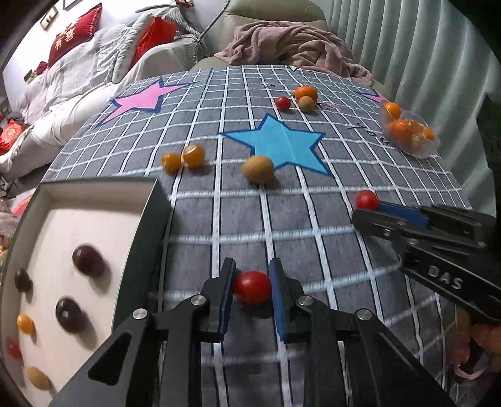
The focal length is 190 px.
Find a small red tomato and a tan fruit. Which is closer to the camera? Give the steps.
Small red tomato: at (253, 286), depth ~ 10.3 cm
Tan fruit: at (258, 168), depth ~ 15.7 cm
Compare the depths: 10.3 < 15.7
Closer to the camera: small red tomato
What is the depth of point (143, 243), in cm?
10.9
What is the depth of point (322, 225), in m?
0.149
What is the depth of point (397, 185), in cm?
18.2
